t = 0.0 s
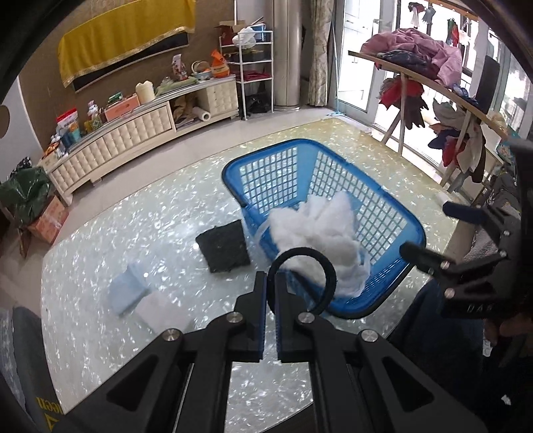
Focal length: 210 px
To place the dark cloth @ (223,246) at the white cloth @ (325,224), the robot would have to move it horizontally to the right in the image.
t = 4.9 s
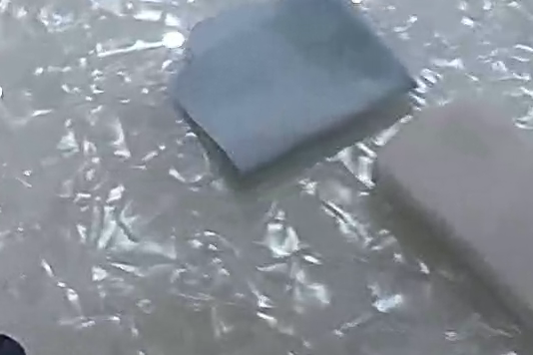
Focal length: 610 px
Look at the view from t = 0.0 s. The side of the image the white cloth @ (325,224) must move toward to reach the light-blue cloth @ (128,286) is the left.
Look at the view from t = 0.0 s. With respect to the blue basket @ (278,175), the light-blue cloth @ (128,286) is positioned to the left in the frame.
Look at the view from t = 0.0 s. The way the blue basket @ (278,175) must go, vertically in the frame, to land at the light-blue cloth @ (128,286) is down.
